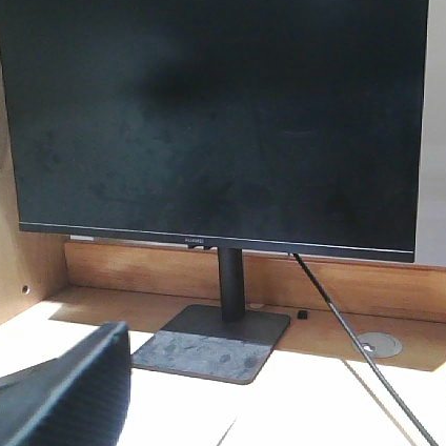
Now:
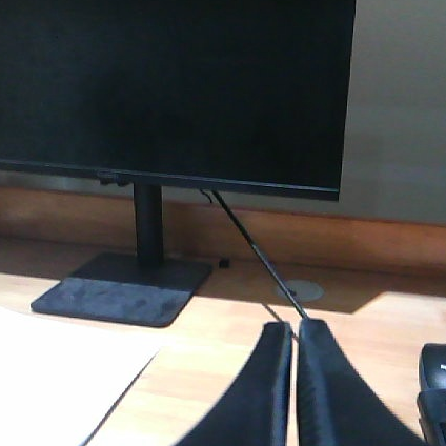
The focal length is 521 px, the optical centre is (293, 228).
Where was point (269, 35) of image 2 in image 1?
[341, 107]
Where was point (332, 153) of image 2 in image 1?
[406, 216]
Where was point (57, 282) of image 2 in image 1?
[150, 336]
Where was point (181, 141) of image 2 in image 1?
[260, 208]
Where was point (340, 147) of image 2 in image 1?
[413, 210]
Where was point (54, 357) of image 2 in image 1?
[148, 414]
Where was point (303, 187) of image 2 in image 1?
[377, 249]
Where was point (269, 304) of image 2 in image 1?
[347, 359]
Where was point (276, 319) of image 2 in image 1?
[354, 376]
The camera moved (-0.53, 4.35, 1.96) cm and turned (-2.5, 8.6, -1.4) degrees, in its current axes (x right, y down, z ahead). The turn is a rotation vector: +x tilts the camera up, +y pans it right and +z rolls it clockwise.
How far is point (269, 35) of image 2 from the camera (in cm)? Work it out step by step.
Match in image 1: (341, 107)
Lens distortion: small
Without the rotation = (341, 107) rotated by (2.5, -8.6, 1.4) degrees = (266, 83)
Disparity in y = 83 − 35 = 48 px
Pixels from centre = 83 − 228 = -145 px
Depth = (focal length × move down − pixels from centre × move ahead) ÷ disparity = (521 × 4.35 − (-145) × 1.96) ÷ 48 = (2266.35 − (-284.2)) ÷ 48 = 2550.55 ÷ 48 = 53.1 cm
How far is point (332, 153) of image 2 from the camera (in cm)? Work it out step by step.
Match in image 1: (406, 216)
Lens distortion: small
Without the rotation = (406, 216) rotated by (2.5, -8.6, 1.4) degrees = (327, 195)
Disparity in y = 195 − 153 = 42 px
Pixels from centre = 195 − 228 = -33 px
Depth = (focal length × move down − pixels from centre × move ahead) ÷ disparity = (521 × 4.35 − (-33) × 1.96) ÷ 42 = (2266.35 − (-64.68)) ÷ 42 = 2331.03 ÷ 42 = 55.5 cm
